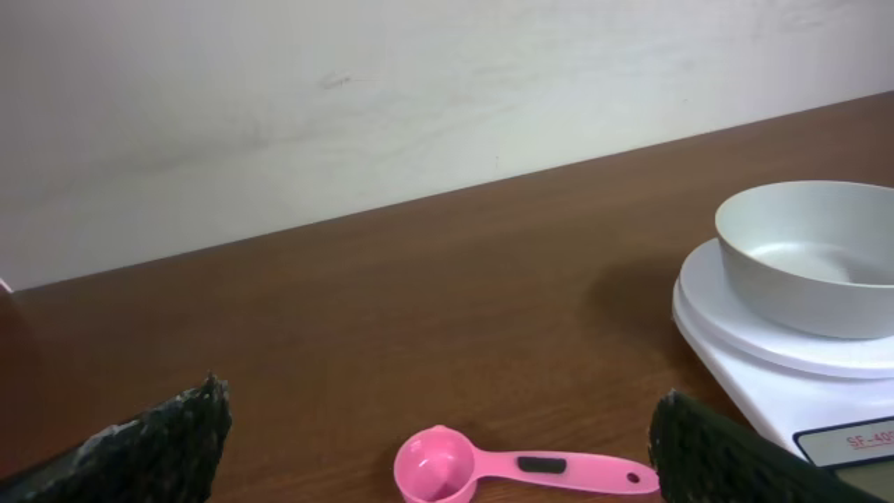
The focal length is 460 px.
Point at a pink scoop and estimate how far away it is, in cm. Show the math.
Position in the image: (442, 465)
Endpoints: (396, 464), (641, 464)
Size in the image = 641 - 396 = 245 px
Physical size ≈ 13.5 cm
Depth = focal length * physical size / size in the image = 460 * 13.5 / 245 = 25.3 cm
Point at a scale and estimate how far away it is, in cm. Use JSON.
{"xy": [808, 383], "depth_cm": 24.4}
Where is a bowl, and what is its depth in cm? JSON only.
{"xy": [805, 231], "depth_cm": 30.9}
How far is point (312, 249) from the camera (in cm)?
55.6
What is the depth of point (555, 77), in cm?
57.4
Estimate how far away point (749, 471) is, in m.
0.070
